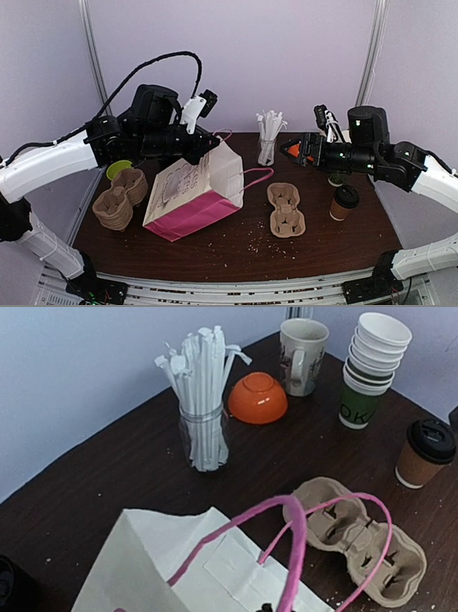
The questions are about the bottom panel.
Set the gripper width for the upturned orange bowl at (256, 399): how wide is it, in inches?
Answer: around 4.3 in
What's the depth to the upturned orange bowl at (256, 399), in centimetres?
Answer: around 56.0 cm
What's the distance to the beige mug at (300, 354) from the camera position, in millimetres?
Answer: around 520 mm
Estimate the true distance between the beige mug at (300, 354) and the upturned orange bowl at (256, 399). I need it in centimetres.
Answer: around 11.3 cm
